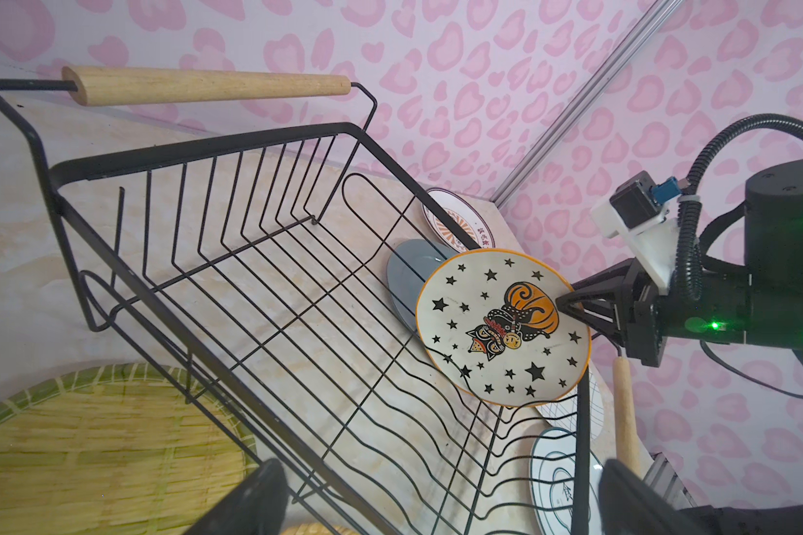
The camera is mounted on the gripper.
(1) The green-rimmed woven plate near (112, 455) is fixed in place. Closer to the camera or farther from it: which way does the star plate near (500, 328) have to go to reach it?
Solution: closer
(2) Horizontally in the photo, is the path from the star plate near (500, 328) to the green-rimmed woven plate near (112, 455) to the right or to the left?
Solution: left
(3) Ignoring left and right, is the star plate near (500, 328) up or down from the green-rimmed woven plate near (112, 455) in the picture?
Solution: up
